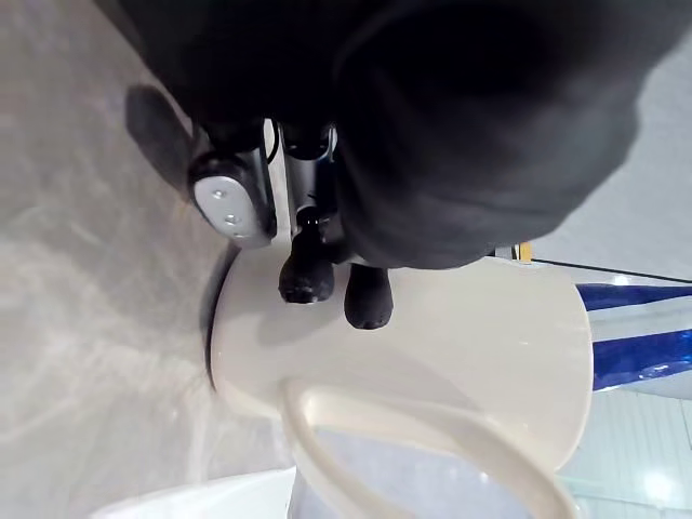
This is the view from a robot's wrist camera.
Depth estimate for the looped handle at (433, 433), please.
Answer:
120mm
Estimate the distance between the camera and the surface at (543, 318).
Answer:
131mm
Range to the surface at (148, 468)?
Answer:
78mm
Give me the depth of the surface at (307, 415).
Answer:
120mm
